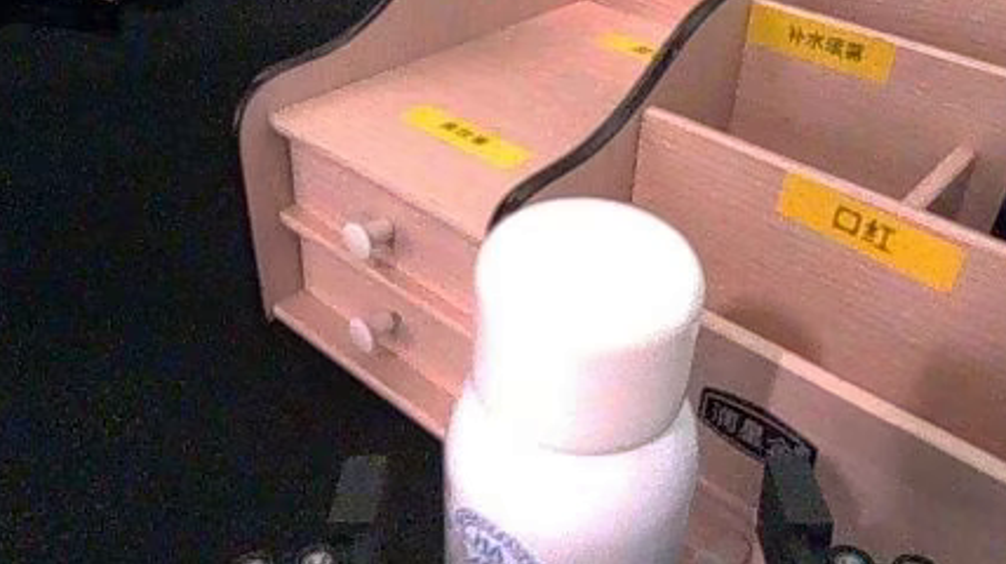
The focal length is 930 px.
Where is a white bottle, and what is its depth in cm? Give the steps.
Pixel: (572, 452)
Endpoints: (447, 442), (696, 450)
Apparent span = √((696 − 447)² + (450 − 442)²) = 249 px
Real span ≈ 4.1 cm
Depth = focal length × real span / apparent span = 930 × 4.1 / 249 = 15.3 cm
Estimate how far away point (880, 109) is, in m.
0.292
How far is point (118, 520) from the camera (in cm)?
26.9
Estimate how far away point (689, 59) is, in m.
0.290
